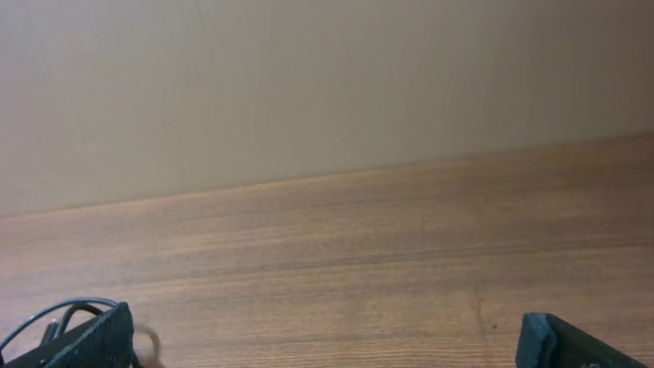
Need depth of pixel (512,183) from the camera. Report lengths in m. approximately 0.523 m
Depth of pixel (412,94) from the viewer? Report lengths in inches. approximately 23.3 in
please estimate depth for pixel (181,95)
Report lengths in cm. approximately 61.6 cm
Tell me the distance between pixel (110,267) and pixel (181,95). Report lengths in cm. approximately 26.2 cm
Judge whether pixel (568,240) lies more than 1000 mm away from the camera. no
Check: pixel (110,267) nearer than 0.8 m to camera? yes
